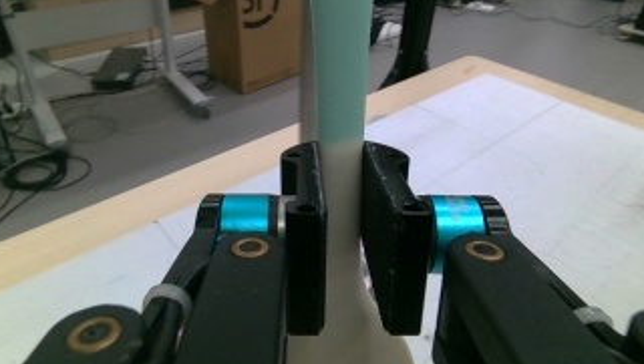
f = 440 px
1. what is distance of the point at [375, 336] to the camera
Maybe 4.0 inches.
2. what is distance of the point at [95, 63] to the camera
Maybe 90.1 inches.
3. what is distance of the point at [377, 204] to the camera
Maybe 3.4 inches.
